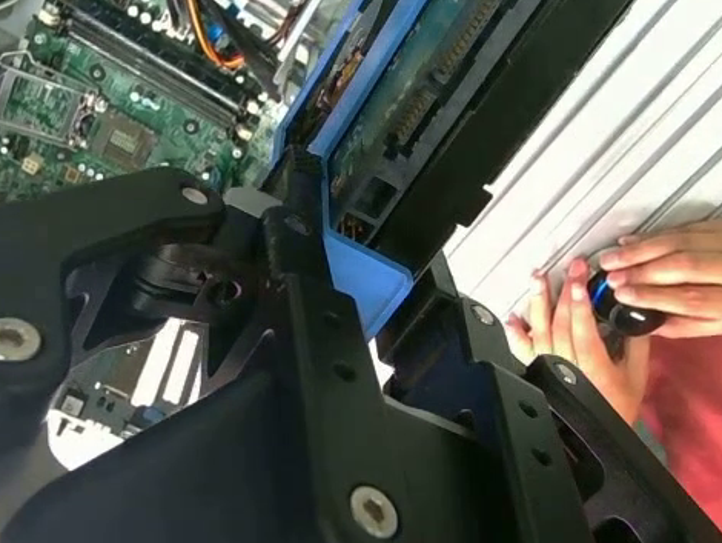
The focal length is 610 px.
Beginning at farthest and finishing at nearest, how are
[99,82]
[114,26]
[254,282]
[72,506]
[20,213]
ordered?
[99,82]
[114,26]
[254,282]
[20,213]
[72,506]

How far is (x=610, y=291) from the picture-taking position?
51.2 centimetres

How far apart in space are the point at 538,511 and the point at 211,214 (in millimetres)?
71

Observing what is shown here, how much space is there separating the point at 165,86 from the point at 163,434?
39.5 centimetres

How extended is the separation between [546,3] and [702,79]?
1.386ft

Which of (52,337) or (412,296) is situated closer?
(52,337)

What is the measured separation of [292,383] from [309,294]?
19 millimetres

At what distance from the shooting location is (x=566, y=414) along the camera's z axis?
0.121 metres

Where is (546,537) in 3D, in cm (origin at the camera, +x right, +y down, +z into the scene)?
(2.3, 3.3, 7.8)

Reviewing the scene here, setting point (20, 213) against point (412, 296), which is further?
point (412, 296)

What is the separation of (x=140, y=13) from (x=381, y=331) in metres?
0.346

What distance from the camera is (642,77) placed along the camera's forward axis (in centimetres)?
45.3

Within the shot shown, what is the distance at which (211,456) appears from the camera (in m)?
0.073

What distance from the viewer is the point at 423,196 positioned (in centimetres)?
12.6

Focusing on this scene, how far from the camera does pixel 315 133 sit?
172mm

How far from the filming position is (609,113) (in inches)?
18.38

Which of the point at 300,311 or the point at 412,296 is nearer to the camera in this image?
the point at 300,311

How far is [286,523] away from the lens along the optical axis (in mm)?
69

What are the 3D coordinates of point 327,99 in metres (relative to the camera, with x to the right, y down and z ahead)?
(-0.010, -0.051, 0.178)

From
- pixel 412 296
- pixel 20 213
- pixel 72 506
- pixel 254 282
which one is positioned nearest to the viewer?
pixel 72 506

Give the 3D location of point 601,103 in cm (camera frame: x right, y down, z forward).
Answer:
(17.9, -12.6, 46.3)

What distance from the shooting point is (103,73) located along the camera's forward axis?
1.362 feet

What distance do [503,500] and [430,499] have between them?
0.39 inches
